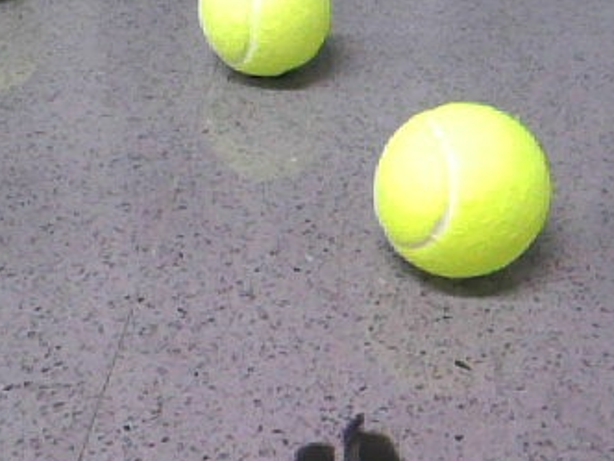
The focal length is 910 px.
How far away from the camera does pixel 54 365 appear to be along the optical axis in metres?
0.317

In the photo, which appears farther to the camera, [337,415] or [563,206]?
[563,206]

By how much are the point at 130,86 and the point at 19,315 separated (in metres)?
0.179

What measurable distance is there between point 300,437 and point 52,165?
0.193 meters

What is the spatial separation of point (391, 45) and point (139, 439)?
12.22 inches

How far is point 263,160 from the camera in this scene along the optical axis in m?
0.427

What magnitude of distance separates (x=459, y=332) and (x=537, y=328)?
3.0cm

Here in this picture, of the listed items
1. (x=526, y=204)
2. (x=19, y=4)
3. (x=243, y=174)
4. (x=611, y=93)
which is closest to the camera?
(x=526, y=204)

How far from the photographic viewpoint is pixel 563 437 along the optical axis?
0.297 metres

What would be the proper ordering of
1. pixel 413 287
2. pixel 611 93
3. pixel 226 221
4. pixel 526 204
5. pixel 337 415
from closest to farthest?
pixel 337 415 < pixel 526 204 < pixel 413 287 < pixel 226 221 < pixel 611 93

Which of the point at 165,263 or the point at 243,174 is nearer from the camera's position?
the point at 165,263

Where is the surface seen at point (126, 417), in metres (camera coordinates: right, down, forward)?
(-0.059, 0.061, 0.299)

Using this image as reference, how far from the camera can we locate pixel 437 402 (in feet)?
1.008

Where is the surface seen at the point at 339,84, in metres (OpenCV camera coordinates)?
(0.017, -0.078, 0.489)

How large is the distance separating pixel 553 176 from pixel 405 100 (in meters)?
0.094

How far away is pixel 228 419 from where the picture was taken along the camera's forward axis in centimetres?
29.9

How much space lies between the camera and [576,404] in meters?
0.309

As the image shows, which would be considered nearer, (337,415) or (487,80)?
(337,415)

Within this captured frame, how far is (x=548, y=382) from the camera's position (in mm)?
317

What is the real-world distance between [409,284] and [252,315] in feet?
0.210

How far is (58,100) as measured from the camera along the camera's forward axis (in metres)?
0.466

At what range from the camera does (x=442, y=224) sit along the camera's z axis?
327mm

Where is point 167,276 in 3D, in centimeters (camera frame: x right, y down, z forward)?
(-5.5, 1.8, 35.7)
